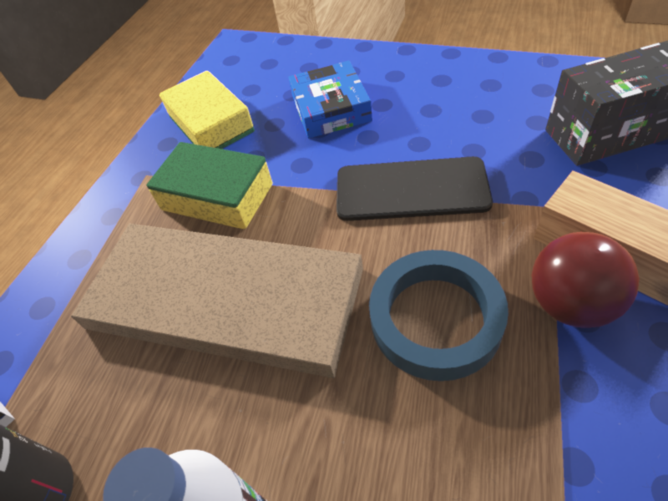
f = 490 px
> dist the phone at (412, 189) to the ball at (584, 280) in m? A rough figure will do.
Measured point to point, the phone at (412, 189) and the ball at (584, 280) are 0.19 meters apart.
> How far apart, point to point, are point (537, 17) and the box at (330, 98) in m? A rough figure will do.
The straight-line distance between point (537, 17) and the box at (330, 98) is 1.63 meters.
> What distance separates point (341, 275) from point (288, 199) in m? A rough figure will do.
Point (341, 275) and point (288, 199) are 0.13 meters apart.
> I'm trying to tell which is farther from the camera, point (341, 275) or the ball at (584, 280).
Between point (341, 275) and the ball at (584, 280), the one lying at greater depth is point (341, 275).
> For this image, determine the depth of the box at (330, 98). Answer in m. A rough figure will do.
The depth of the box at (330, 98) is 0.55 meters.
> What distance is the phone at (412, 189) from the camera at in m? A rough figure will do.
The phone at (412, 189) lies at roughly 0.48 meters from the camera.
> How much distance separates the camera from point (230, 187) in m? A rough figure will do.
From where the picture was taken, point (230, 187) is about 0.47 meters away.
